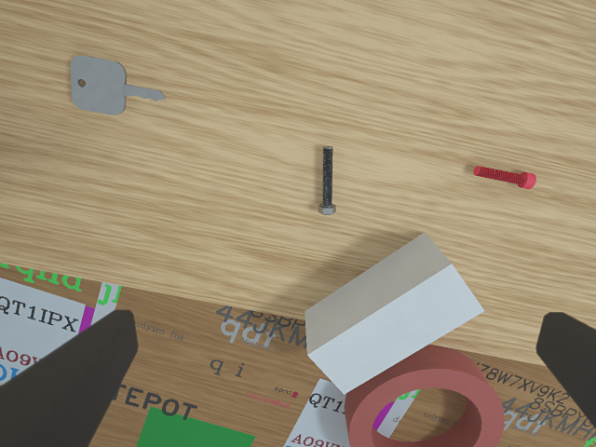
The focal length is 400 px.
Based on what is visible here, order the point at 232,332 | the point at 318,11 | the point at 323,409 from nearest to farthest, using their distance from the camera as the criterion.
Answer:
the point at 318,11, the point at 232,332, the point at 323,409

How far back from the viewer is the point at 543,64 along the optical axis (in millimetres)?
213

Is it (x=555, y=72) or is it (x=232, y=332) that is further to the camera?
(x=232, y=332)

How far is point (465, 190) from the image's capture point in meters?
0.237

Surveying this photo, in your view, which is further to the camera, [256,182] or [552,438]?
[552,438]

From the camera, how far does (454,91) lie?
217mm

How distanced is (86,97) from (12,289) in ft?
0.452

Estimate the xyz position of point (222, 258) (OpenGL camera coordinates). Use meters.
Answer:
(-0.048, -0.022, -0.250)

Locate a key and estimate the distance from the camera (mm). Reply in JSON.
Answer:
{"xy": [103, 86], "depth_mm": 210}

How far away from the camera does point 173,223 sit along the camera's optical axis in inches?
9.49

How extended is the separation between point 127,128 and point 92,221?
0.061 meters

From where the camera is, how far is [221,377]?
28.4 cm

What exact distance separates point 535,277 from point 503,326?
0.040 meters

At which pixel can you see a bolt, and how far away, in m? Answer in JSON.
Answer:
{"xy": [327, 183], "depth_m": 0.226}

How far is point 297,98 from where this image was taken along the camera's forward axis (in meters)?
0.216

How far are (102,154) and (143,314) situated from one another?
0.107m

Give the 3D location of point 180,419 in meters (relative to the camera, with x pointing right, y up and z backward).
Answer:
(-0.088, -0.147, -0.298)

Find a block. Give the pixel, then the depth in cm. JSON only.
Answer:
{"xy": [387, 314], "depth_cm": 21.5}

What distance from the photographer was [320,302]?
260mm

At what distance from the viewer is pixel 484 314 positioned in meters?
0.268
